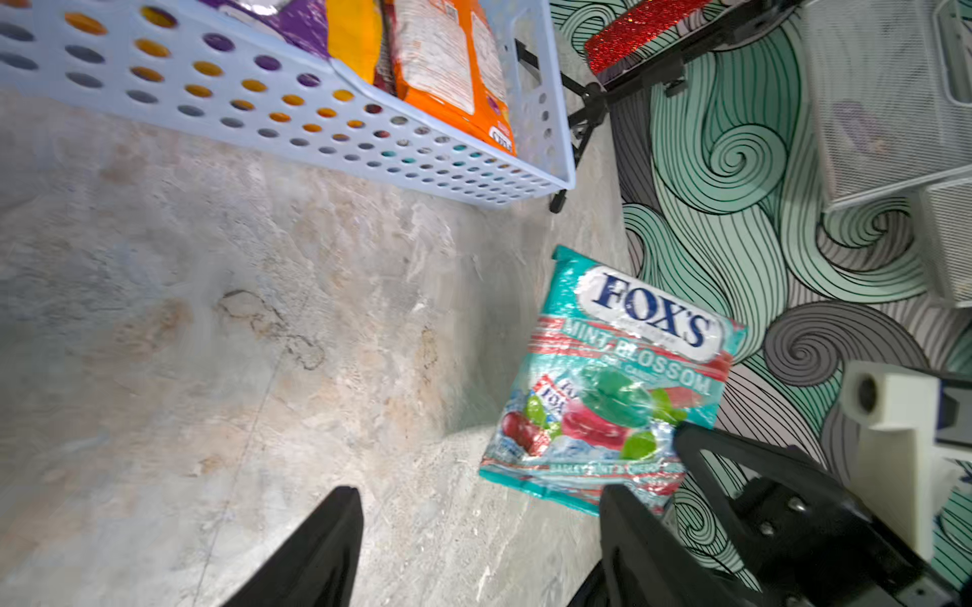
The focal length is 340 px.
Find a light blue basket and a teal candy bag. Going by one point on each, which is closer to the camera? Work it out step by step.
Light blue basket: pixel (82, 64), depth ≈ 11.2 cm
Teal candy bag: pixel (625, 365), depth ≈ 22.4 cm
Comparison: 11.2 < 22.4
Closer to the camera: light blue basket
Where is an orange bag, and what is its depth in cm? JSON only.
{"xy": [443, 43], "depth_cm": 23.0}
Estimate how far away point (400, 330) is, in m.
0.236
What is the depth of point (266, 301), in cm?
17.6
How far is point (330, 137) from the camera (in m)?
0.172
